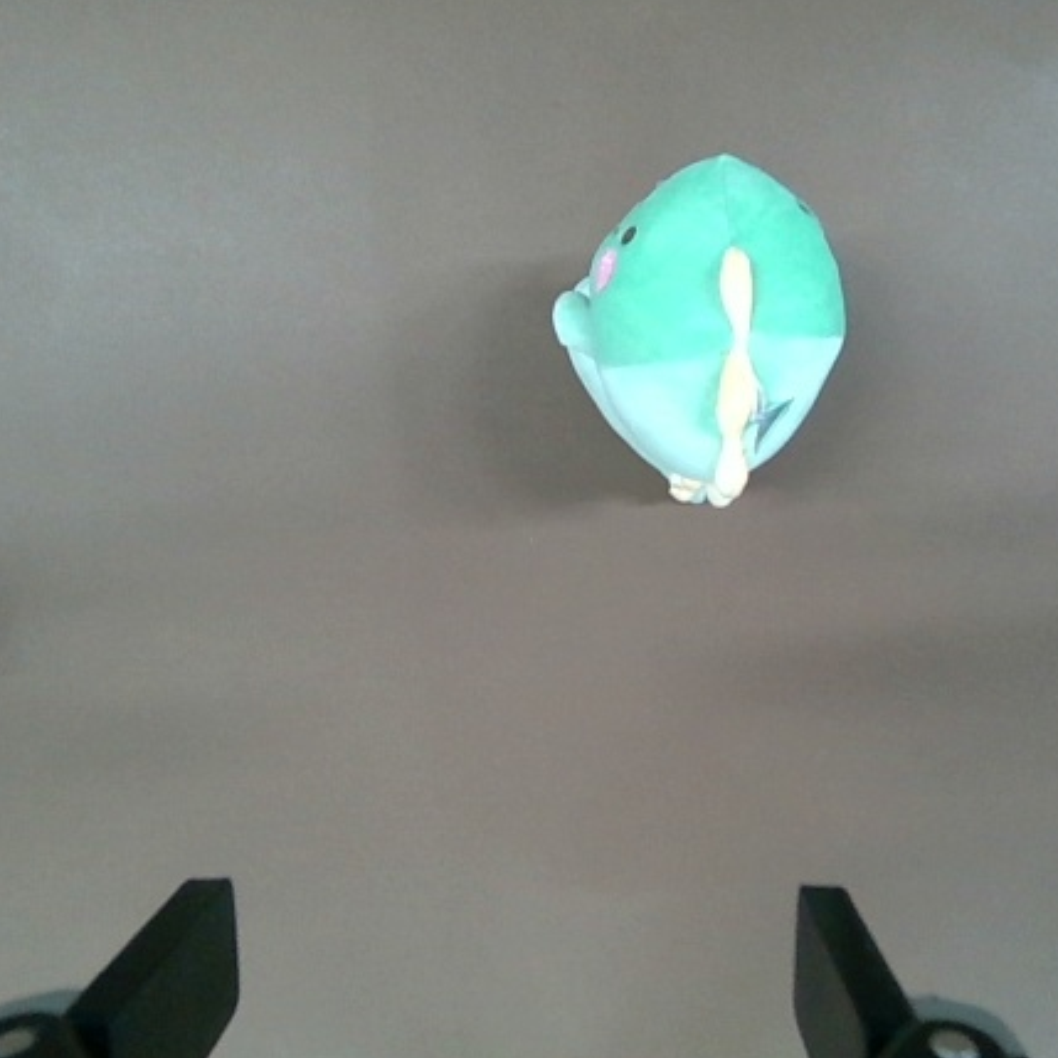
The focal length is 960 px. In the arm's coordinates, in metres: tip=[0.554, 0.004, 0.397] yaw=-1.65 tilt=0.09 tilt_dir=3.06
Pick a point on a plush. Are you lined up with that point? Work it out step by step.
Plush: at (699, 329)
Going straight down, the gripper lands at: (562, 522)
Offset right in the image ≈ 0.056 m
Offset up in the image ≈ 0.104 m
Image right, in the arm's axes = (cos(yaw), sin(yaw)) = (cos(-1.65), sin(-1.65)) = (-0.079, -0.997)
Image up, in the arm's axes = (-sin(yaw), cos(yaw)) = (0.997, -0.079)
Move = offset right × image right + offset up × image up = 0.056 × (-0.079, -0.997) + 0.104 × (0.997, -0.079) = (0.099, -0.064) m
Goal = tip + move = (0.554, 0.004) + (0.099, -0.064) = (0.653, -0.060) m
Distance to move = √(0.099² + (-0.064)²) = 0.118 m
Lined up (within 0.02 m)? 0.118 ≥ 0.02, so no
